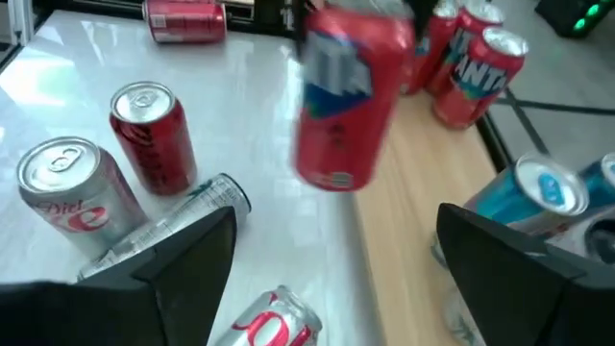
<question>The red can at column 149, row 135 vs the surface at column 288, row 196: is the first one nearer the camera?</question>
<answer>yes</answer>
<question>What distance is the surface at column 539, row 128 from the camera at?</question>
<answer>1870mm</answer>
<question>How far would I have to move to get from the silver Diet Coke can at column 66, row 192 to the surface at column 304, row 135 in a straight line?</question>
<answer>177mm</answer>
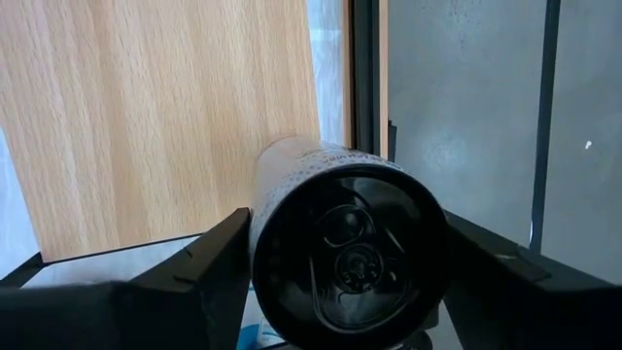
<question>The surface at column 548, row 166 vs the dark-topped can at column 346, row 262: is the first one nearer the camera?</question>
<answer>no</answer>
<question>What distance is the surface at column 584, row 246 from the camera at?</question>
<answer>1615mm</answer>
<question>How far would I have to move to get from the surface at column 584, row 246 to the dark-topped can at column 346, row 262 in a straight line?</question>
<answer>2102mm</answer>
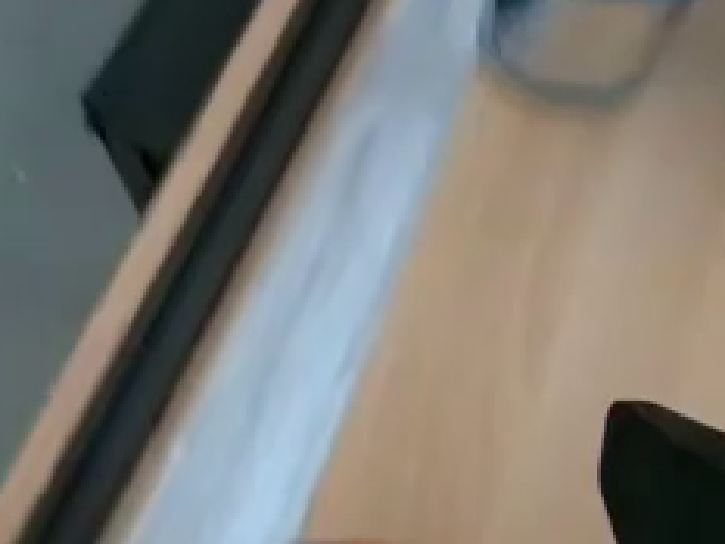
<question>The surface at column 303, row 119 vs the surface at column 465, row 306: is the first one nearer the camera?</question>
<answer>no</answer>
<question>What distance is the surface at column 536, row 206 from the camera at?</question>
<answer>300mm</answer>
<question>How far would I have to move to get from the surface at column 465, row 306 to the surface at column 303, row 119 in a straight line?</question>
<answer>97mm</answer>
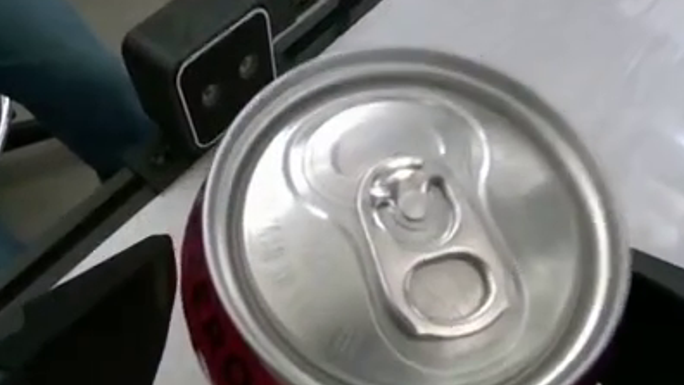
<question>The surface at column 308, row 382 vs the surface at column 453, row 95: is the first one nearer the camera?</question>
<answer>yes</answer>
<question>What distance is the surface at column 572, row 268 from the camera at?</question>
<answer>81mm</answer>
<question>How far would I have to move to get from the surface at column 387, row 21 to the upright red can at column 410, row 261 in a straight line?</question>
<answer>198mm</answer>
